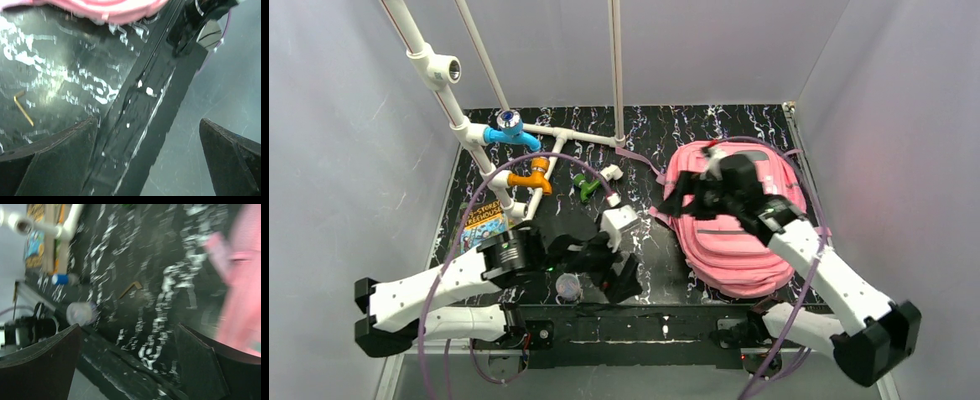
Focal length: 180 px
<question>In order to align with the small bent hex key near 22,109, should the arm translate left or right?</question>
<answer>Left</answer>
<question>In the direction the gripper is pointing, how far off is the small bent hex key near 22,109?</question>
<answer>About 4.2 inches</answer>
